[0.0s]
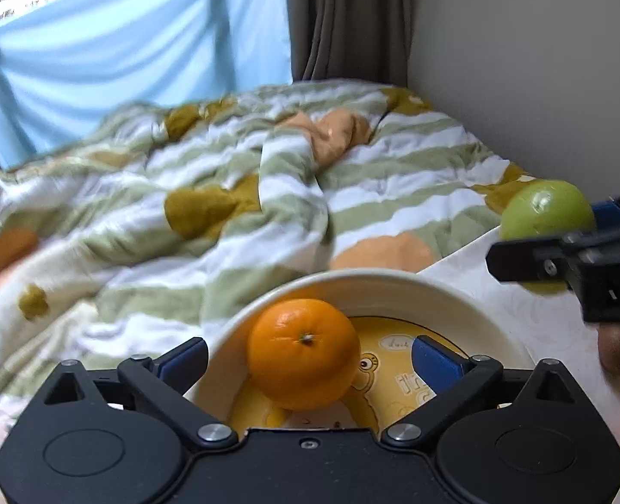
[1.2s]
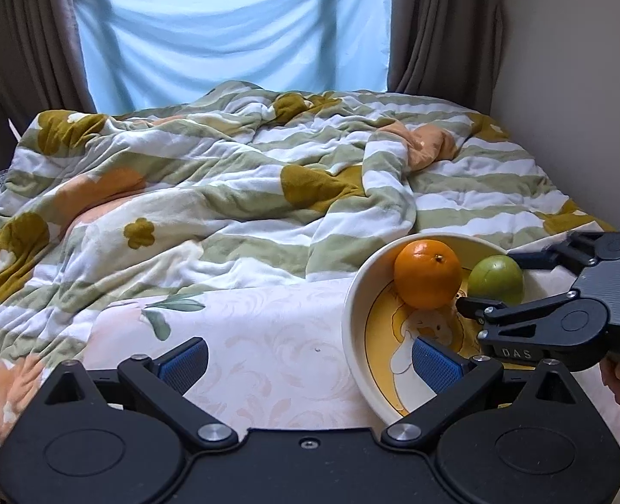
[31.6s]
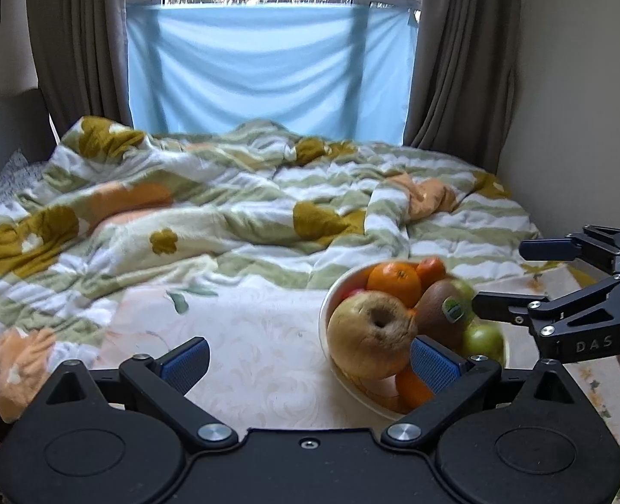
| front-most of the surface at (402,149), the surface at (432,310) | surface at (432,310) |
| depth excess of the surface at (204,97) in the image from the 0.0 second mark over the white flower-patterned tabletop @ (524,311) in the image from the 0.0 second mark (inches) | 36.8 |
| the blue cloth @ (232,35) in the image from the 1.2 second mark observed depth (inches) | 41.8 |
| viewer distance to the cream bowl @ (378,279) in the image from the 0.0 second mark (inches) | 7.5 |
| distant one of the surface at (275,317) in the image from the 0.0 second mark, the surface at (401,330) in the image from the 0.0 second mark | surface at (401,330) in the image from the 0.0 second mark |
